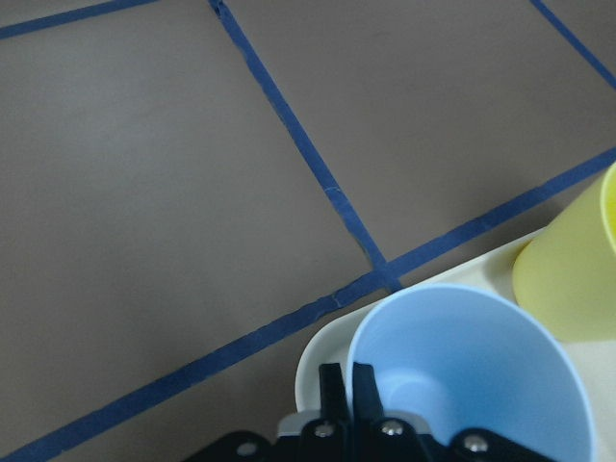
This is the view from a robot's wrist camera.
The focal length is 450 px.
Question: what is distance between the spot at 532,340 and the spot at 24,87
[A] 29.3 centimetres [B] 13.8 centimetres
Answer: A

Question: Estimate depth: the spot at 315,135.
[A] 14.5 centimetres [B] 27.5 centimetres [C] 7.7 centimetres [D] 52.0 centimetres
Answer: B

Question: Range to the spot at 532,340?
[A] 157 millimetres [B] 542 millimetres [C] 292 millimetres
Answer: A

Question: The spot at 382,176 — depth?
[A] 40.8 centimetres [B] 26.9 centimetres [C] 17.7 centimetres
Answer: B

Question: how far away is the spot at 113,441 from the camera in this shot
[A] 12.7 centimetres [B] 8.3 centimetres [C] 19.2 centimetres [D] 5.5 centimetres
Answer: C

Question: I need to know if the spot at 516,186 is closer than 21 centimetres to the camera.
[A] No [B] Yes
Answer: A

